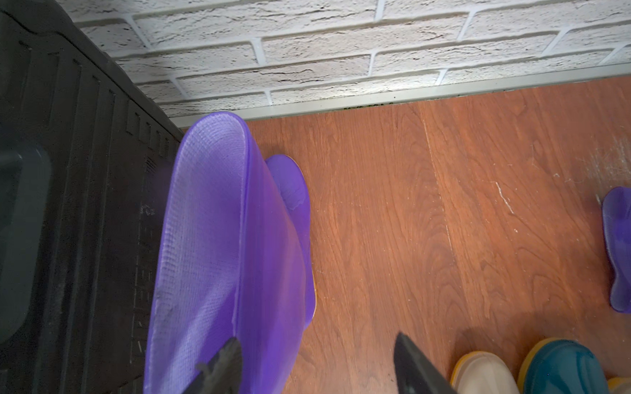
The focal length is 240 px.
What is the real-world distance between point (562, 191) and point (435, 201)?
0.664ft

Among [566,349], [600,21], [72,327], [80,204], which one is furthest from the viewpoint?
[600,21]

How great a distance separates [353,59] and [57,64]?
0.353 meters

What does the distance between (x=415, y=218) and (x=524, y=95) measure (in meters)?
0.300

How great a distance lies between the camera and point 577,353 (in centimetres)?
28.3

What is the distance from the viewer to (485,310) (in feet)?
1.117

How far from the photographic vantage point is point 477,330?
13.16 inches

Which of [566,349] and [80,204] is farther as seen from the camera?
[566,349]

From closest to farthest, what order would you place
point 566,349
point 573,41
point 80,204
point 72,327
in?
point 72,327, point 80,204, point 566,349, point 573,41

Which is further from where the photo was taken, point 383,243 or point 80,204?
point 383,243

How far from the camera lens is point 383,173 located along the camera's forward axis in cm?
40.8

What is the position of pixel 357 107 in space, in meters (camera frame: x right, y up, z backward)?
(0.081, 0.158, -0.468)

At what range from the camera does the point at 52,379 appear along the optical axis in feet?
0.525

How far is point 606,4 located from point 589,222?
0.296 m

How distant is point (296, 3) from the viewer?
319mm

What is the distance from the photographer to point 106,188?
8.77 inches

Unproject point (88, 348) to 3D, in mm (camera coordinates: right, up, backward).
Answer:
(-175, -110, -186)

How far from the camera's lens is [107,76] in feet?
0.805

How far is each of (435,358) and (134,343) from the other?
0.363 m

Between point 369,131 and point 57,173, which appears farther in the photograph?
point 369,131

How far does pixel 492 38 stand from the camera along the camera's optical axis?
1.278ft

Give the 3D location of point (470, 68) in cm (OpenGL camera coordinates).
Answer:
(27.9, 21.6, -43.8)

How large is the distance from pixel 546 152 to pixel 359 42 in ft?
1.159
